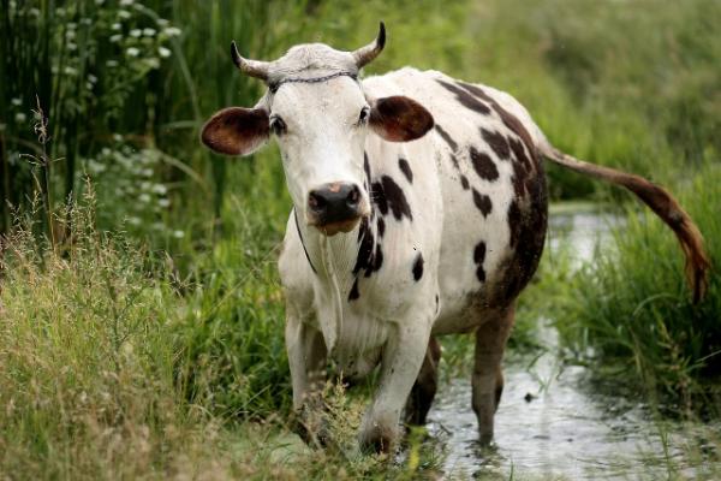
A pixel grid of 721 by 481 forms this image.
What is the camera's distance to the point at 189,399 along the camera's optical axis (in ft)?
38.9

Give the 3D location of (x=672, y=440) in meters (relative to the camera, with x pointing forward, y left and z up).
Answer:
(12.00, -1.31, -0.84)

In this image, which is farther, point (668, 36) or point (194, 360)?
point (668, 36)

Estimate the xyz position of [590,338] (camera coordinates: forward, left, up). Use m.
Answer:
(14.95, -1.21, -0.51)

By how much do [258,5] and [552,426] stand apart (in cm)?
597

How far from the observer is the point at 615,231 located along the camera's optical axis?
50.2ft

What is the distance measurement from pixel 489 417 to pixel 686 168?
443 centimetres

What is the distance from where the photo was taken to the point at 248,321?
1301 cm

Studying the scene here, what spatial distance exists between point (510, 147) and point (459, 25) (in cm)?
1849

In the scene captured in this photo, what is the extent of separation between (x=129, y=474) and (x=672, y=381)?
223 inches

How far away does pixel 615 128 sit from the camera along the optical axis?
951 inches

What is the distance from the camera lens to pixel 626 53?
29.5 metres

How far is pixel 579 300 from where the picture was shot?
15133 millimetres

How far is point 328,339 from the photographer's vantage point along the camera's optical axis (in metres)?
10.3

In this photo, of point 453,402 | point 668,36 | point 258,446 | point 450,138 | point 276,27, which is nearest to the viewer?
point 258,446

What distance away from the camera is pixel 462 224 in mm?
11414

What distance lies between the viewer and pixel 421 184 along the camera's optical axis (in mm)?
10828

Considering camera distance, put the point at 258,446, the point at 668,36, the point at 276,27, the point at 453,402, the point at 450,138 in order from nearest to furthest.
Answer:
the point at 258,446
the point at 450,138
the point at 453,402
the point at 276,27
the point at 668,36

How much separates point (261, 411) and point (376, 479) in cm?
229

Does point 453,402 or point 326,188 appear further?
point 453,402

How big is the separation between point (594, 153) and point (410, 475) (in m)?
14.2

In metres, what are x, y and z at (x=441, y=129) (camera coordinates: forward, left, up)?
(11.75, -0.33, 0.46)

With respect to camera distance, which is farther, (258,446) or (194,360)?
(194,360)
